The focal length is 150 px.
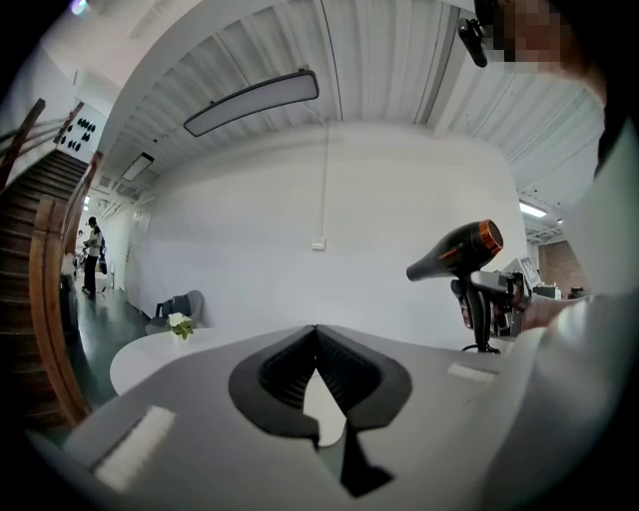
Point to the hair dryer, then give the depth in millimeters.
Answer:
(457,250), 187 millimeters

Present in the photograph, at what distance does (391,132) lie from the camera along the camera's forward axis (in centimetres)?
105.5

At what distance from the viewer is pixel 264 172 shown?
1278 mm

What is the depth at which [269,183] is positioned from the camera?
1.25 metres

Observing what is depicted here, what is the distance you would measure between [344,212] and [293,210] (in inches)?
16.01

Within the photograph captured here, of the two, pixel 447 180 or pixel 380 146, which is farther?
pixel 380 146

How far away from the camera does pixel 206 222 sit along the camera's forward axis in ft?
4.53

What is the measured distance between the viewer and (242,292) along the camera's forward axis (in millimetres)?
1176

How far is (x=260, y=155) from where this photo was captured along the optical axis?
132.4 cm

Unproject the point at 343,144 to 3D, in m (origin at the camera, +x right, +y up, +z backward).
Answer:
(0.227, 0.959, -1.136)

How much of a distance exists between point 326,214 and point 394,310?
32.79 inches

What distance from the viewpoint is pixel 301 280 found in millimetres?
1075

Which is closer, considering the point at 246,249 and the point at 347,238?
the point at 347,238

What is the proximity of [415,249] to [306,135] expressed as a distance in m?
1.40

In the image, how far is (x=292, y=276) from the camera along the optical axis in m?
1.09

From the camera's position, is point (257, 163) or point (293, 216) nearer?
point (293, 216)

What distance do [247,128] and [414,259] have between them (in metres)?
2.04

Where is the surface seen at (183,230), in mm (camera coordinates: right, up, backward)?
(-1653, 292, -1475)
